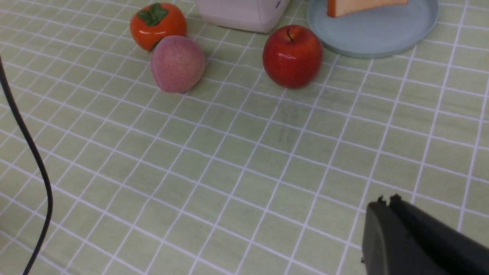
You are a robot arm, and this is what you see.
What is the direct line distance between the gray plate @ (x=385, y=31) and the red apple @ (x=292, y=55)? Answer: Looks like 0.172 meters.
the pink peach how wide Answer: Looks like 0.077 meters.
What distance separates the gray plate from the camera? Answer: Somewhere near 0.512 meters.
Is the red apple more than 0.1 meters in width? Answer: No.
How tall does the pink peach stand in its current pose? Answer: It's 0.076 meters tall.
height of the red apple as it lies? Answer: It's 0.071 meters tall.
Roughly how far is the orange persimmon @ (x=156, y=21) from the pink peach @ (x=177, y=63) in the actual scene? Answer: I'd say 0.114 meters.
